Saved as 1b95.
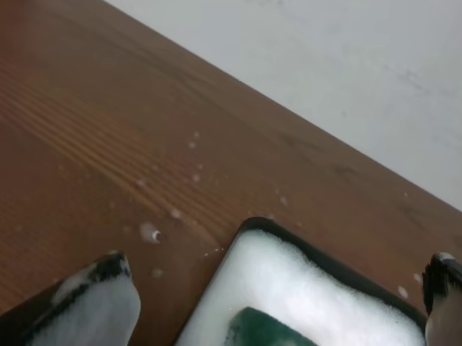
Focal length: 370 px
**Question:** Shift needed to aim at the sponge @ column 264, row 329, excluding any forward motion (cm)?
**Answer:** Left 1 cm; down 14 cm

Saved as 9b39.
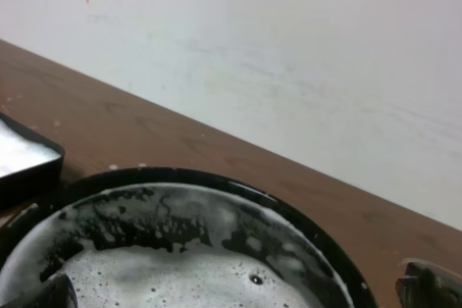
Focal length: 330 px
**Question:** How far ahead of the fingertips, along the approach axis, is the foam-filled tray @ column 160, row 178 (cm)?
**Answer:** 33 cm

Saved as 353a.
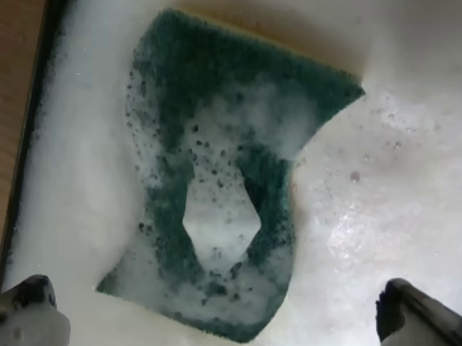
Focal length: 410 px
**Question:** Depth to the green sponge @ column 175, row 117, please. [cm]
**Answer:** 13 cm

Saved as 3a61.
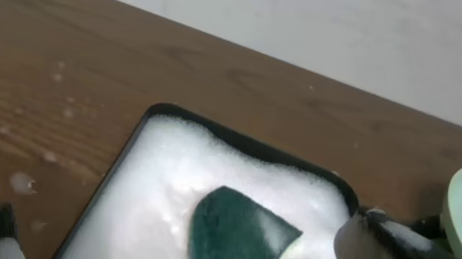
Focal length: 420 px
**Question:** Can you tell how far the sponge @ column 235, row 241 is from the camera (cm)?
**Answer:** 27 cm

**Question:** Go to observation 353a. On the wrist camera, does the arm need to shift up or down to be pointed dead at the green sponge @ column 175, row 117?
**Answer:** Up

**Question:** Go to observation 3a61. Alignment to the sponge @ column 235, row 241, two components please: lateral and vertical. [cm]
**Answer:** Right 3 cm; down 14 cm

